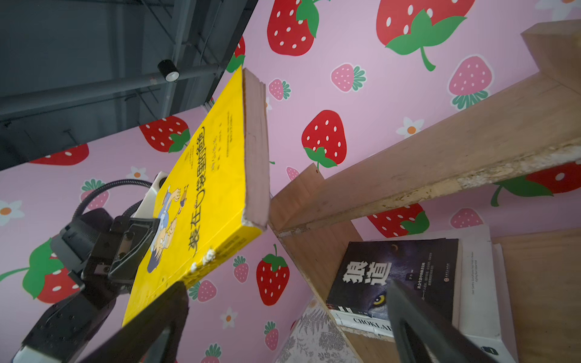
Compared with the yellow cartoon book at (212, 201), does the dark book at (422, 262) have more room between it and the photo's bottom edge? -> no
Dragging both straight at the camera, does the yellow cartoon book at (212, 201) reach it after the dark book at (422, 262)? -> no
Suppose the yellow cartoon book at (212, 201) and the dark book at (422, 262) swapped spots. In the image, which side of the dark book at (422, 262) would the yellow cartoon book at (212, 201) then be on: left or right? -> right
Suppose the image is a map with north at the top. Is the yellow cartoon book at (212, 201) north of the dark book at (422, 262)? -> yes
To narrow the gap between the yellow cartoon book at (212, 201) and the dark book at (422, 262) by nudging only the dark book at (422, 262), which side of the dark book at (422, 262) do you touch, left or right, in the camera's view? -> right
If the camera fired its flash, would the dark book at (422, 262) catch less of that light than the yellow cartoon book at (212, 201)? -> yes
